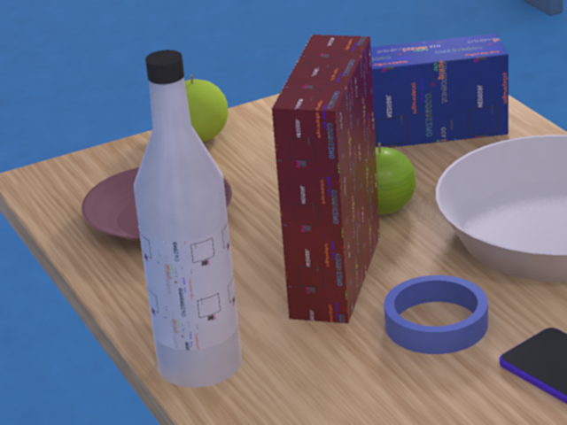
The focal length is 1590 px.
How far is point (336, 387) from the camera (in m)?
1.388
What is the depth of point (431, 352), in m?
1.420
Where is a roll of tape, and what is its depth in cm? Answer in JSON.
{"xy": [437, 335], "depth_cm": 141.0}
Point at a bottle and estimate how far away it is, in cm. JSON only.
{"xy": [185, 239], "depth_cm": 132.7}
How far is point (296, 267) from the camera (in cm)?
145.4
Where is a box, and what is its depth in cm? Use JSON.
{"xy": [439, 90], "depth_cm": 173.8}
